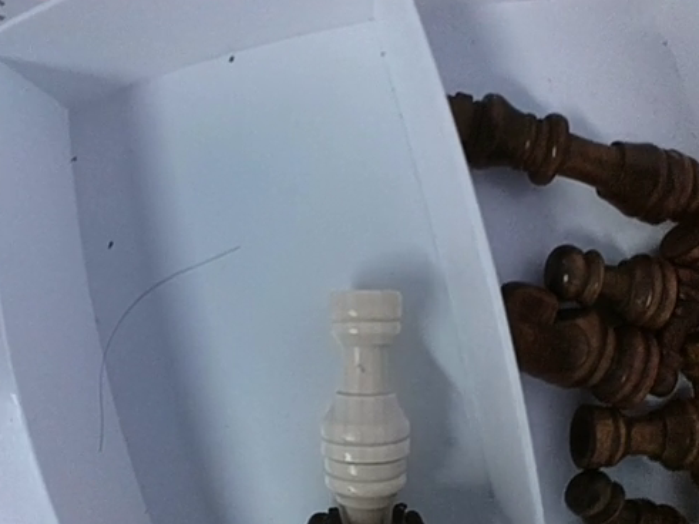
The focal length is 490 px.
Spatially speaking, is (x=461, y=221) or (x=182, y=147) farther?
(x=182, y=147)

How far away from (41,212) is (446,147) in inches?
3.18

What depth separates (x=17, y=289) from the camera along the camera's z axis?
0.074 meters

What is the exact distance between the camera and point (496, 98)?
8.9 centimetres

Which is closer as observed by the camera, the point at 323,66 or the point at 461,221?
the point at 461,221

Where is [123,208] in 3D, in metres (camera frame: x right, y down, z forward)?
(-0.051, -0.012, 0.101)

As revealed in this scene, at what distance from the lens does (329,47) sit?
0.103 m

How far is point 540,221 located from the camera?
0.324 feet

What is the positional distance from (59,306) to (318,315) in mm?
54

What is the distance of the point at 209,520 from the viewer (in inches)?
3.74

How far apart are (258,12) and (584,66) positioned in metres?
0.077

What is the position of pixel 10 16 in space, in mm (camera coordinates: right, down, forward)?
(-102, -75, 109)

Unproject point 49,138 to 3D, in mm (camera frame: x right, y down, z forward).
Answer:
(-68, -29, 94)

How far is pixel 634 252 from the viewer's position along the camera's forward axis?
0.097 m

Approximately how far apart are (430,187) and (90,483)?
0.089 metres

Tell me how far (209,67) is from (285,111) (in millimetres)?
22

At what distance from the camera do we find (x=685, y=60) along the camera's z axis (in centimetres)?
9.8

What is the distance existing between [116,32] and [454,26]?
75 millimetres

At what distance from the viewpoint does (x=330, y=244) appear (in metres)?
0.099

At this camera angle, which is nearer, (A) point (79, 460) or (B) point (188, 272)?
(A) point (79, 460)

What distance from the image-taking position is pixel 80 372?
0.089 m
